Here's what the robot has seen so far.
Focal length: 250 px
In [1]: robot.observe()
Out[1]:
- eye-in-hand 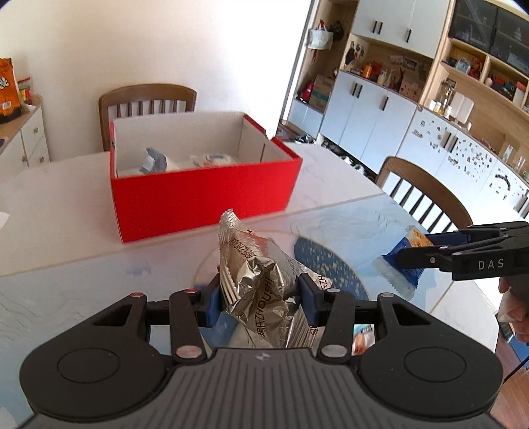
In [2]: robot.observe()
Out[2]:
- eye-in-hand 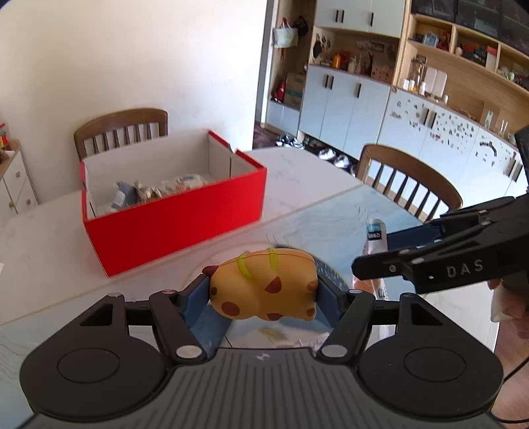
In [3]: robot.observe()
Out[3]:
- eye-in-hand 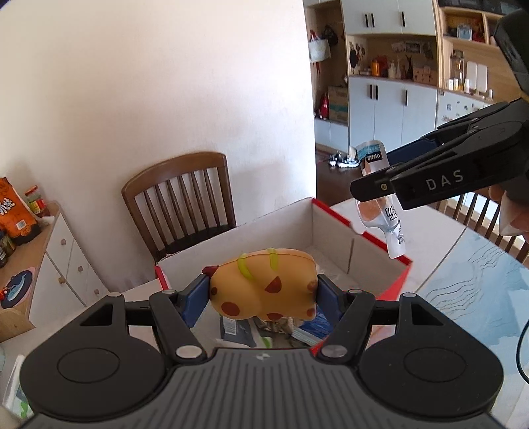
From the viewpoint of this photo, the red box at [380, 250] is 31.3 centimetres away.
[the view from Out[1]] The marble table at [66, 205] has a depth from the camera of 33.0 centimetres.
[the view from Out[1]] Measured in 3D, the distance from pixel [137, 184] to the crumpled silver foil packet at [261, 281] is 20.5 centimetres.
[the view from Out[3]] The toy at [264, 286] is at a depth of 13.5 centimetres.
